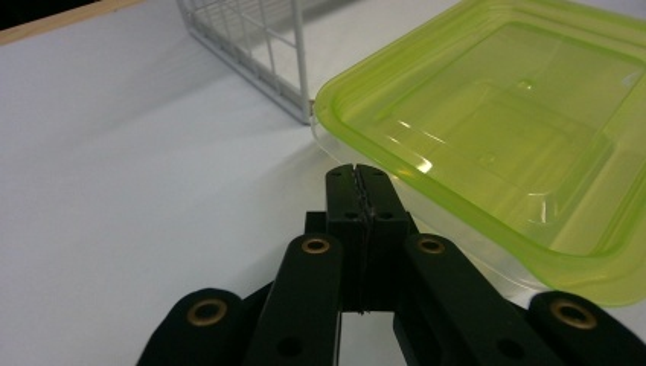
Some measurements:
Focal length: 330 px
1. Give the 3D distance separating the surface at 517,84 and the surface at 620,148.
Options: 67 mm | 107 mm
67 mm
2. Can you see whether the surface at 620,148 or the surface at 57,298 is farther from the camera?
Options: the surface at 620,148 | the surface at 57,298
the surface at 620,148
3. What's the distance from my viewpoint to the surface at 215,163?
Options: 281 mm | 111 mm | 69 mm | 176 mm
176 mm
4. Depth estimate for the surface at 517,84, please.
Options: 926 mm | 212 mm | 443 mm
212 mm
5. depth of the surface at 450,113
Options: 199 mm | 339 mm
199 mm
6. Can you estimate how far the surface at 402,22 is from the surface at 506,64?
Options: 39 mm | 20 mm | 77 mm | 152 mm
77 mm
